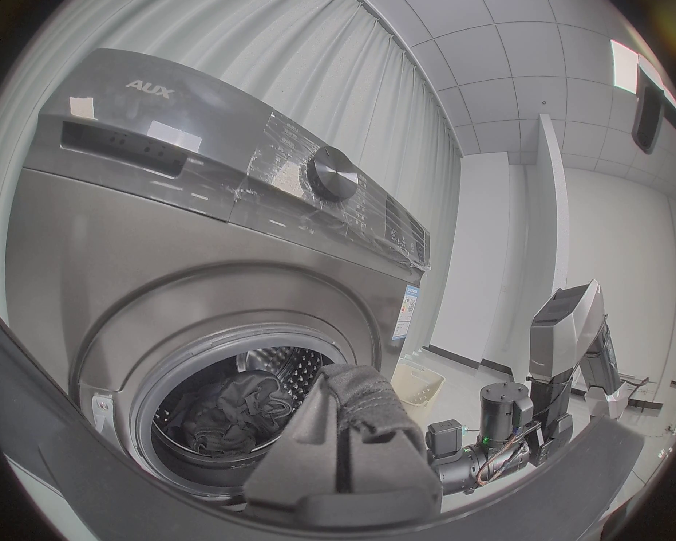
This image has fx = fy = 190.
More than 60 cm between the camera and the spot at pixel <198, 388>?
No
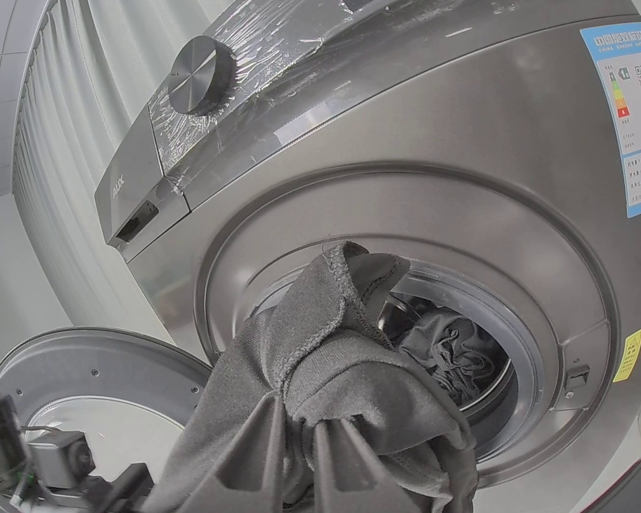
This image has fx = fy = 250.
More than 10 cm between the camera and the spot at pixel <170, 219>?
Yes
